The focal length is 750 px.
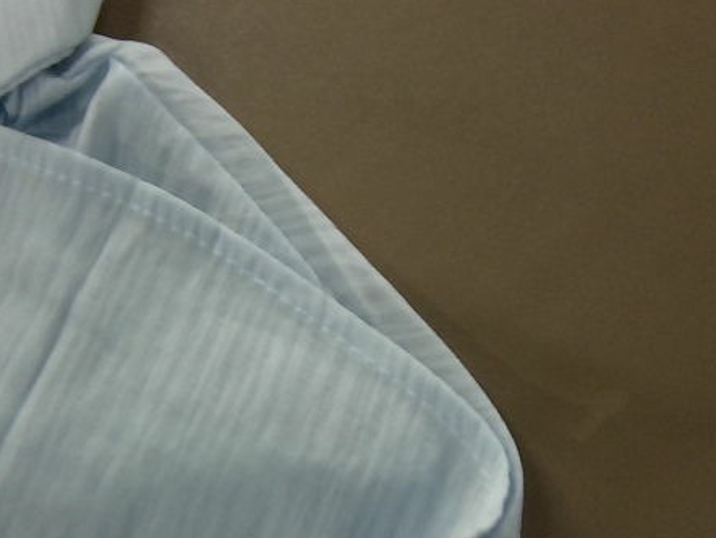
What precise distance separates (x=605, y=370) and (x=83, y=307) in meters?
0.113

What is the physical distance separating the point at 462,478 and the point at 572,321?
40mm

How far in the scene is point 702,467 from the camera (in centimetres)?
15.3

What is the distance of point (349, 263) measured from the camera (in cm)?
16.5

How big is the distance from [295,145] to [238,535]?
0.087 meters

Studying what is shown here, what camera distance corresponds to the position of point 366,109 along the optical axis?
0.555 feet

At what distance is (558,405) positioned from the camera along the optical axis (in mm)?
158

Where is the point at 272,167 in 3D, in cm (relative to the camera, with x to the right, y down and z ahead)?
(-1.9, -2.3, 17.0)

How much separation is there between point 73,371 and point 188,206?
1.74 inches

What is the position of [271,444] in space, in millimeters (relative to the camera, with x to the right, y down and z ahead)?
(-18, 37, 156)

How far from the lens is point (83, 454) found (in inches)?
6.22

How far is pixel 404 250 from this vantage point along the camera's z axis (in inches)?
6.52

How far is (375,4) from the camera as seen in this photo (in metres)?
0.170

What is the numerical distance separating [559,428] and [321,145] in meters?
0.080

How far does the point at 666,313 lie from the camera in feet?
0.512

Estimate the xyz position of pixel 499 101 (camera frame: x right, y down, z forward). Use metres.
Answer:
(0.030, -0.036, 0.164)

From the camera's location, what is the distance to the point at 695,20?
159mm

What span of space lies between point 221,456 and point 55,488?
3.7 cm
